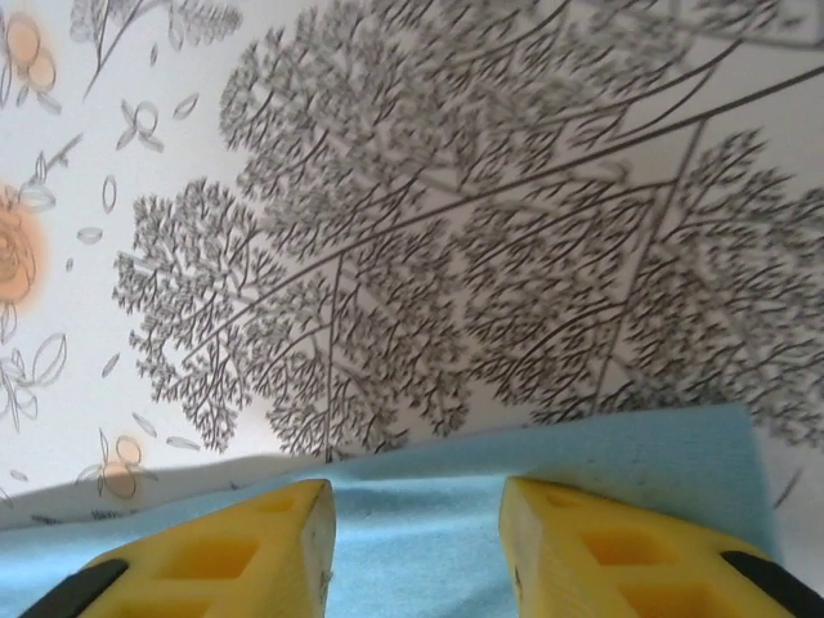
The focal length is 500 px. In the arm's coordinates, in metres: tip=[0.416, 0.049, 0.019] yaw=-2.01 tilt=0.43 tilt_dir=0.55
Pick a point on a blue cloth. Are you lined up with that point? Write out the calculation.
Blue cloth: pixel (419, 554)
Spot straight below the gripper: (430, 487)
Gap right in the image ≈ -0.003 m
Gap up in the image ≈ -0.017 m
Image right, in the arm's axes = (cos(yaw), sin(yaw)) = (cos(-2.01), sin(-2.01)) = (-0.425, -0.905)
Image up, in the arm's axes = (-sin(yaw), cos(yaw)) = (0.905, -0.425)
Move = gap right * image right + gap up * image up = -0.003 * (-0.425, -0.905) + (-0.017) * (0.905, -0.425) = (-0.014, 0.010) m
Target = tip + move = (0.416, 0.049) + (-0.014, 0.010) = (0.402, 0.059) m
Length of the move = sqrt((-0.014)^2 + 0.010^2) = 0.017 m
Lined up (within 0.02 m)? 0.017 < 0.02, so yes
